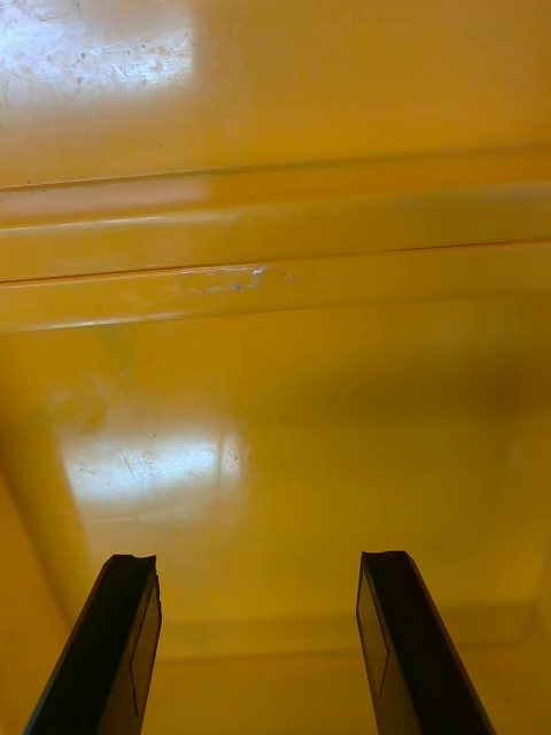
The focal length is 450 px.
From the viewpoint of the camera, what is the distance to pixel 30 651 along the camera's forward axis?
0.834 feet

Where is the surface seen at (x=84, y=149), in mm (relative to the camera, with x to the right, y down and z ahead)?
(-68, -78, 169)

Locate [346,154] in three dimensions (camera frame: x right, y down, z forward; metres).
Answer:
(0.031, -0.076, 0.169)

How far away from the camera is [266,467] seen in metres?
0.233

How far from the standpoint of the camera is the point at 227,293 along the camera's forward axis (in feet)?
0.410

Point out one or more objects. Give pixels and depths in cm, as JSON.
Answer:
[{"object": "yellow bin", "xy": [277, 379], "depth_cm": 21.0}]

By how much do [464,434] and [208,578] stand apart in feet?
0.558

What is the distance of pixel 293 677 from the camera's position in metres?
0.292

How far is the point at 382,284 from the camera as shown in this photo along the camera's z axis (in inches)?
4.86

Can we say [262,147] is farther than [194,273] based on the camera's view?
Yes

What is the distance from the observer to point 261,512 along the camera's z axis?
0.810 feet

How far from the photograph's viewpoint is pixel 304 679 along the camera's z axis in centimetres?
29.1

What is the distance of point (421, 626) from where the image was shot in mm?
83

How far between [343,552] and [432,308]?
0.500ft

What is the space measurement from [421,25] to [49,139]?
0.453 feet

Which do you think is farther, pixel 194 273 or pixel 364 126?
pixel 364 126

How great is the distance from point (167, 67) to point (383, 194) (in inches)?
3.88

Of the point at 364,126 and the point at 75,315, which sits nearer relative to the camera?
the point at 75,315
